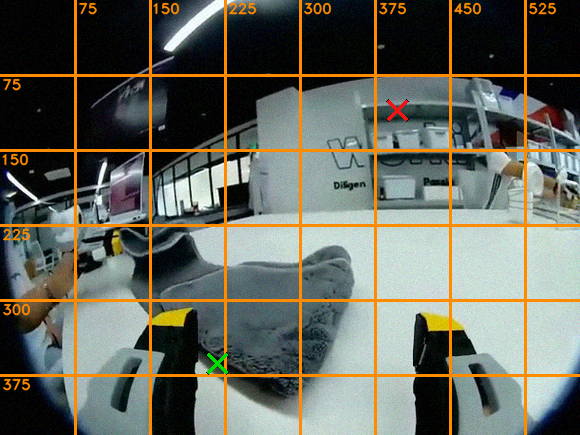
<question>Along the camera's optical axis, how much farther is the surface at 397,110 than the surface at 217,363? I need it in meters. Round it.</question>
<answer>1.72 metres.</answer>
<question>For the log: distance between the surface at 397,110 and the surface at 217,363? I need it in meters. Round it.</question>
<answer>2.62 metres.</answer>
